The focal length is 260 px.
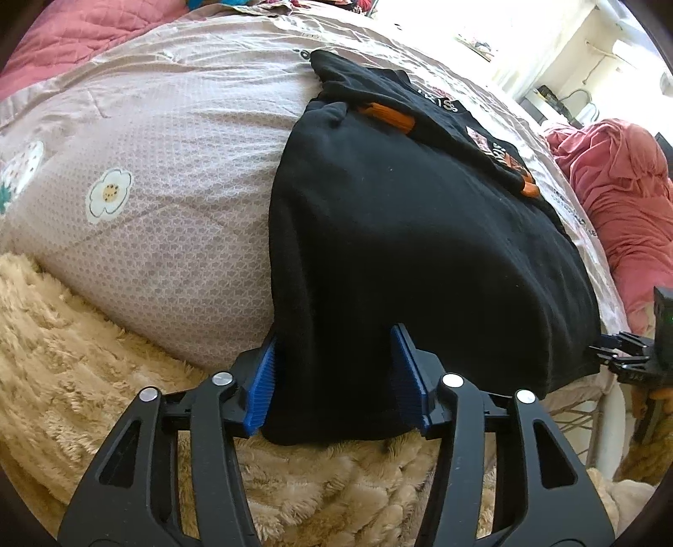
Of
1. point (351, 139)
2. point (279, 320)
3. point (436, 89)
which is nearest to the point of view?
point (279, 320)

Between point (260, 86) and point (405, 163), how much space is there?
0.160 metres

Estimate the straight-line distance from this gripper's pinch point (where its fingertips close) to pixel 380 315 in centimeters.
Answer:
3.2

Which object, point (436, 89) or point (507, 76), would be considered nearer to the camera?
point (436, 89)

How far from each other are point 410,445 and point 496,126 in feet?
2.195

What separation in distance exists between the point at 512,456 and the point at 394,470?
0.090 meters

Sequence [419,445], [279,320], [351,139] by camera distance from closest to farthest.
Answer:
[279,320], [419,445], [351,139]

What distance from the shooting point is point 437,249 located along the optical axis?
128 mm

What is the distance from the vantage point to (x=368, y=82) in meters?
0.222

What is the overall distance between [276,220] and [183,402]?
8.2 centimetres

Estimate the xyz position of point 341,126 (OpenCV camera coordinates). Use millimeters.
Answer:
(4, -102, 166)

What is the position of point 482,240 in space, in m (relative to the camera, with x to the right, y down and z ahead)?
(0.094, -0.018, 0.147)

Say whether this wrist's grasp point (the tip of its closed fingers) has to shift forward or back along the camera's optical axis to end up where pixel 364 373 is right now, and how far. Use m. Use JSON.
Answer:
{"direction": "back", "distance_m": 0.024}

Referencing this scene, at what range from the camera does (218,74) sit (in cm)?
19.1

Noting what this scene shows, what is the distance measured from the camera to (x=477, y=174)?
0.758ft

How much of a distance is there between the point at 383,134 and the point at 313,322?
0.161 meters

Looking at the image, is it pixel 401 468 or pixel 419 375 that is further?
pixel 401 468

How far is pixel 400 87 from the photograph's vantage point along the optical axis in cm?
29.4

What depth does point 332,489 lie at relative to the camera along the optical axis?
88 millimetres

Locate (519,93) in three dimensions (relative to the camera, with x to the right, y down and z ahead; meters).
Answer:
(2.129, -2.038, 1.907)

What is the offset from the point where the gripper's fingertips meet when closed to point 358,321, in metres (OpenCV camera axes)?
(0.010, -0.013, -0.023)

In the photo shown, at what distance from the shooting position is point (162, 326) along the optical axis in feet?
0.339

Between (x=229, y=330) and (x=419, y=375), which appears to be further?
(x=229, y=330)

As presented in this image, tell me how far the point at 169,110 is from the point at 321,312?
0.187 m

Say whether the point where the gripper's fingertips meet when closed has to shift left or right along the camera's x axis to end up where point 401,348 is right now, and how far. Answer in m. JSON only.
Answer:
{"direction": "right", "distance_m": 0.026}

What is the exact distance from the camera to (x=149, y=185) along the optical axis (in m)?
0.108

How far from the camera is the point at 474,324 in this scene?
0.126m
